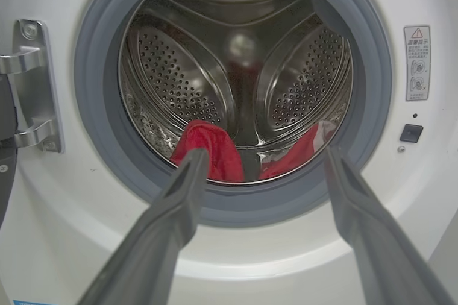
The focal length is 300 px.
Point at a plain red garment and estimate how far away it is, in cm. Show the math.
Location: (205, 136)
Edges: (180, 138), (241, 164)
Size in pixels = √((241 − 180)² + (164 − 138)²) = 66 px
Actual size ≈ 11.9 cm
Distance from the camera = focal length × actual size ÷ size in pixels = 300 × 11.9 ÷ 66 = 54.1 cm
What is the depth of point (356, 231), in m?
0.074
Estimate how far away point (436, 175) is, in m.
0.357
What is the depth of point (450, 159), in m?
0.349
